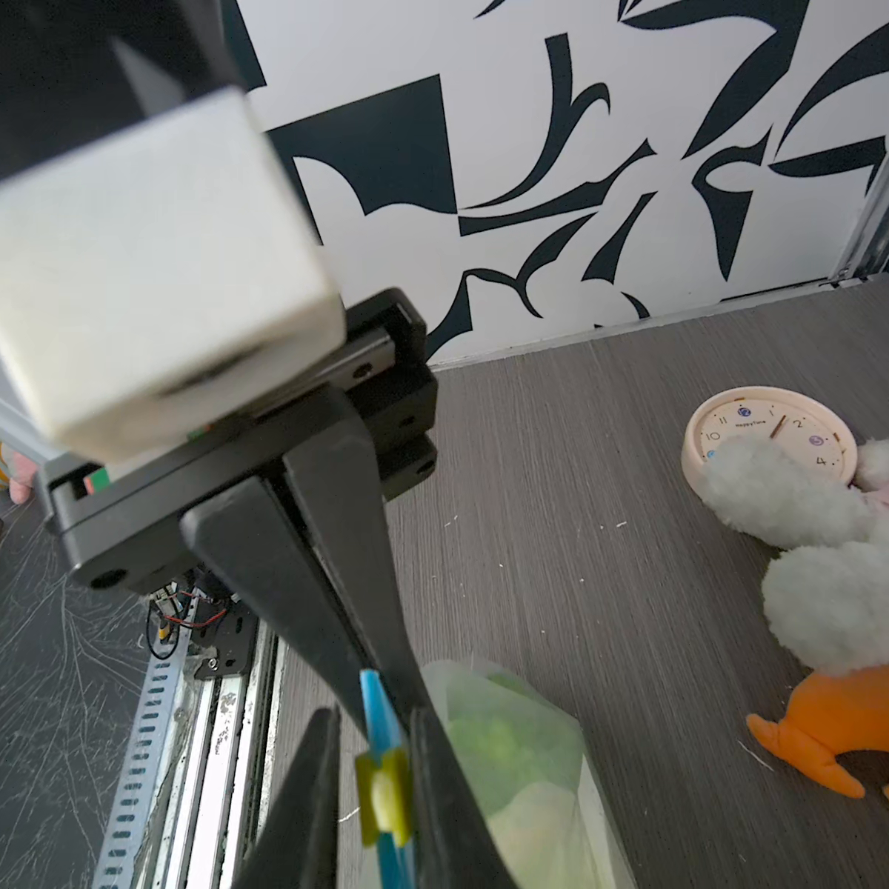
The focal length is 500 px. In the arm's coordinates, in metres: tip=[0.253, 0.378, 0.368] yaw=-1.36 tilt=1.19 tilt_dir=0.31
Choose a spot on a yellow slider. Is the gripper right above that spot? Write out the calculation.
Yellow slider: at (384, 793)
Where the gripper would land: (505, 867)
Error right in the picture ≈ -0.002 m
Error up in the picture ≈ -0.009 m, ignoring height (the point only appears above the landing spot because of the viewpoint)
Picture right, in the arm's axes = (cos(yaw), sin(yaw)) = (cos(-1.36), sin(-1.36)) = (0.209, -0.978)
Picture up, in the arm's axes = (-sin(yaw), cos(yaw)) = (0.978, 0.209)
Move = error right × picture right + error up × picture up = -0.002 × (0.209, -0.978) + (-0.009) × (0.978, 0.209) = (-0.009, 0.000) m
New position = tip + move = (0.253, 0.378) + (-0.009, 0.000) = (0.244, 0.378) m
Distance to move = √((-0.009)² + 0.000²) = 0.009 m
Lined up (within 0.02 m)? 0.009 < 0.02, so yes
